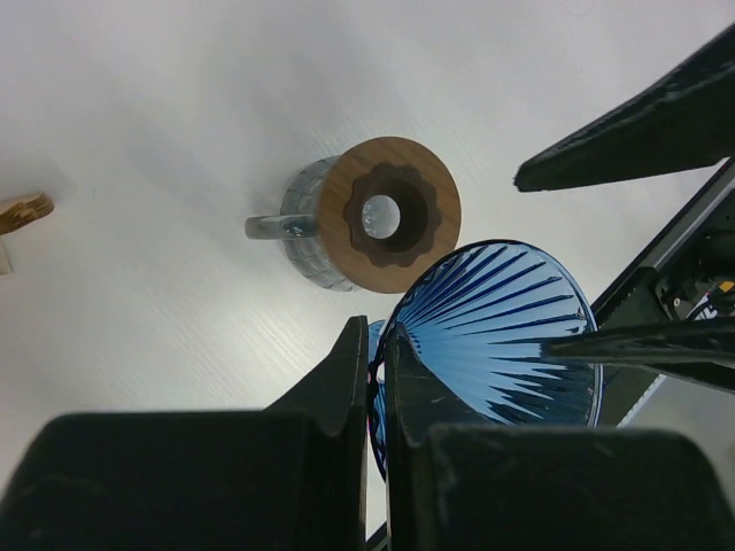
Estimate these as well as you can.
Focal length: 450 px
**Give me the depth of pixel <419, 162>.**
Around 28.9cm.

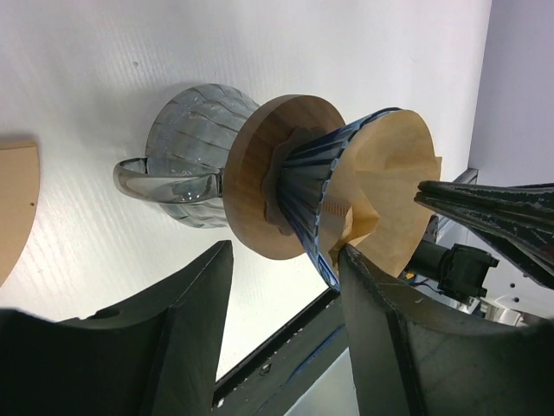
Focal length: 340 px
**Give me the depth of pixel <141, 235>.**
Around 25.6cm.

